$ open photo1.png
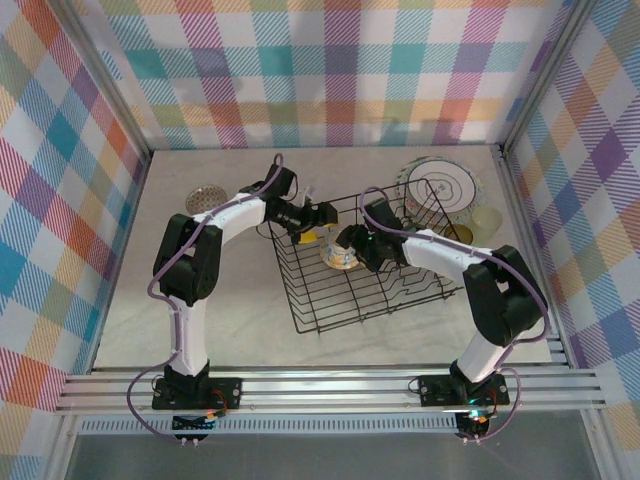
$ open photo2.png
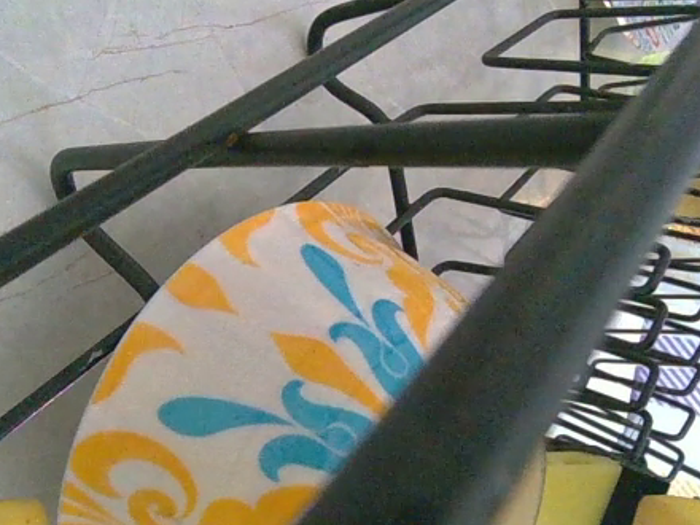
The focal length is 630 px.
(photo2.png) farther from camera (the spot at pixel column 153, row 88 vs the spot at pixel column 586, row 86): spot at pixel column 586, row 86
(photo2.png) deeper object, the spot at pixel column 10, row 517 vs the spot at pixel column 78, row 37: spot at pixel column 78, row 37
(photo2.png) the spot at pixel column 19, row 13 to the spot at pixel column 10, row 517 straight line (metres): 0.09
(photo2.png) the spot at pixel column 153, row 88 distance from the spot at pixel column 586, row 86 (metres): 0.26
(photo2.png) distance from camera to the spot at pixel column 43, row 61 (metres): 0.12
